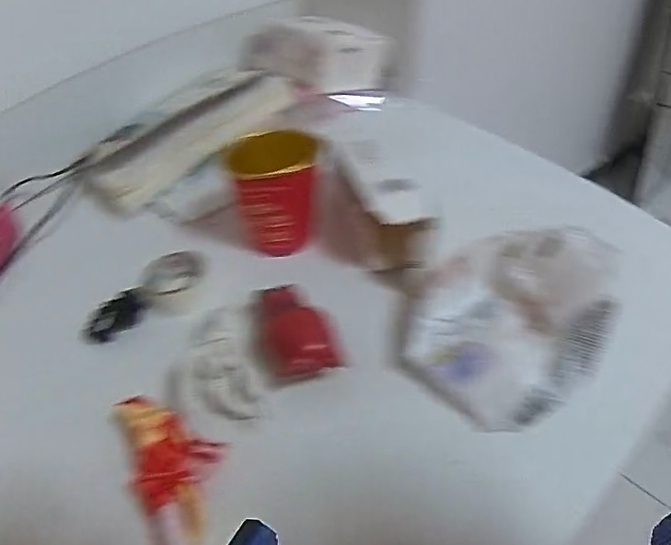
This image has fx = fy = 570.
please estimate depth for pixel (569, 432)
Answer: 11.8 inches
what is distance of the red-yellow wrapper at pixel (167, 465) to the camera
Answer: 10.7 inches
Tell me the distance from the viewpoint to the red cup at pixel (272, 189).
Answer: 15.0 inches
Estimate the true distance between the red cup at pixel (272, 189) and the red-yellow wrapper at pixel (167, 465).
Answer: 7.6 inches
please estimate depth for pixel (501, 297)
Answer: 13.6 inches
In this picture, how far from the camera is the red packet at pixel (295, 336)?
Answer: 12.7 inches
Estimate depth: the tape roll at pixel (176, 276).
Answer: 15.7 inches
If you stretched a string from pixel (399, 263) straight to the red packet at pixel (295, 336), how long would it be?
Answer: 4.1 inches
